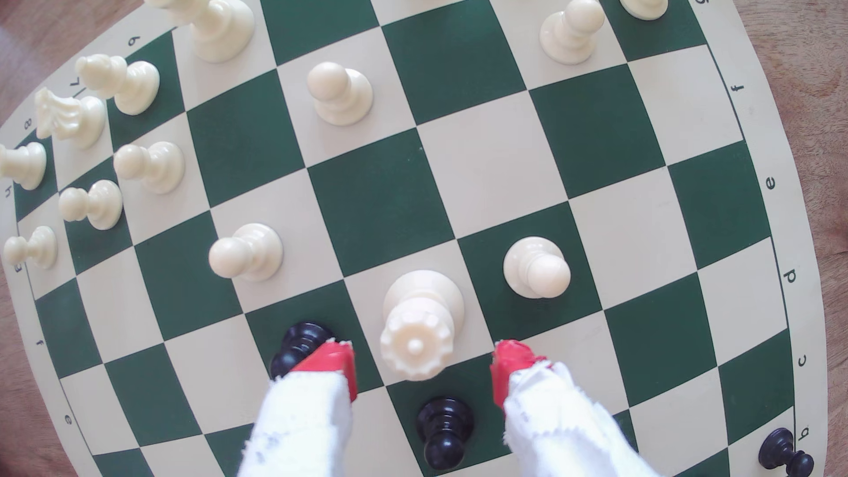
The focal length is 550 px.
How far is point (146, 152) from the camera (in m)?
0.15
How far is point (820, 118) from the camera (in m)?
0.17
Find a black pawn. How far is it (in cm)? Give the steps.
Location: (445, 416)
Edge pixels: (418, 433), (471, 433)
Apparent span = 471 - 418 = 53 px
Real span ≈ 1.7 cm
Depth = focal length * real span / apparent span = 550 * 1.7 / 53 = 17.6 cm
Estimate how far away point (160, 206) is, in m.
0.17
